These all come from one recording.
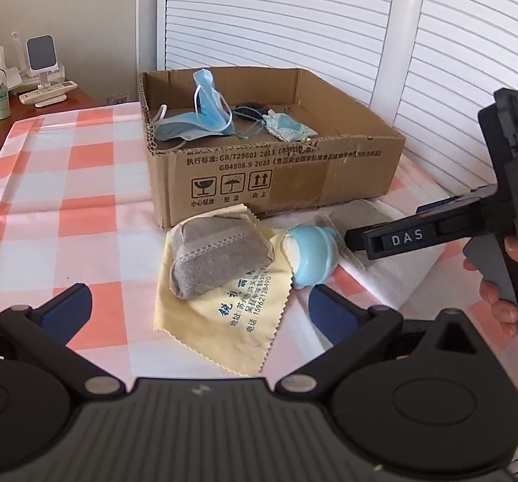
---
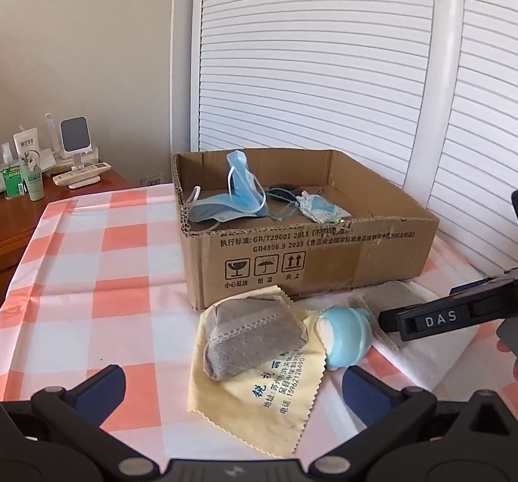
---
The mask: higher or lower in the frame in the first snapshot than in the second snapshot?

higher

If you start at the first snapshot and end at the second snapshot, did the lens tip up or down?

up

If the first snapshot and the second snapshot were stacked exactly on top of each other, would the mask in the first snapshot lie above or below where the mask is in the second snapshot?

above

